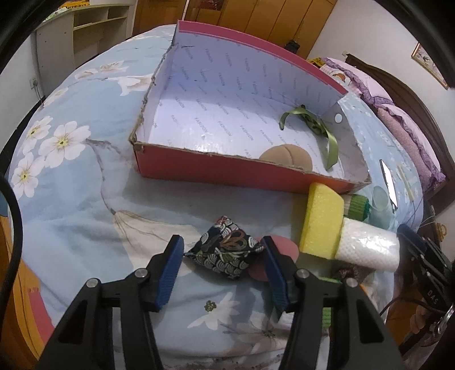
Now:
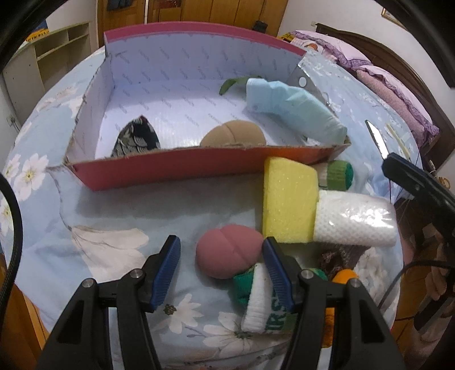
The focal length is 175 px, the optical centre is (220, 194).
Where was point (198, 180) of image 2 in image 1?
[251, 190]
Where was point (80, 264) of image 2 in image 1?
[118, 252]
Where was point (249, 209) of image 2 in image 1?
[288, 224]
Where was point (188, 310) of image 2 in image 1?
[227, 308]
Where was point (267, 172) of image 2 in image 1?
[312, 195]
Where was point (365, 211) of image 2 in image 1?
[377, 240]
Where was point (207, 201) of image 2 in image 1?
[256, 210]
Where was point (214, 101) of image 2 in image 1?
[265, 119]
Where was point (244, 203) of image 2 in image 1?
[285, 217]
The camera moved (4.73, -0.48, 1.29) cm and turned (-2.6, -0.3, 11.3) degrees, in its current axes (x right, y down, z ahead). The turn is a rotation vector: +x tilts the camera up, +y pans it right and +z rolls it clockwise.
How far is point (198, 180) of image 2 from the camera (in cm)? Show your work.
Same point in image 1: (251, 190)
Lens distortion: small
Without the rotation = (251, 190) rotated by (2.6, 0.3, -11.3) degrees = (250, 176)
Disparity in x = 250 - 198 = 52 px
Pixels from centre = 250 - 220 = 30 px
Depth = (focal length * move right - pixels from centre * move ahead) / disparity = (175 * 4.73 - 30 * 1.29) / 52 = (827.75 - 38.7) / 52 = 789.05 / 52 = 15.2 cm
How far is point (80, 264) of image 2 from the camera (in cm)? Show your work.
Same point in image 1: (118, 252)
Lens distortion: too large to triangulate
Estimated depth ≈ 9.8 cm
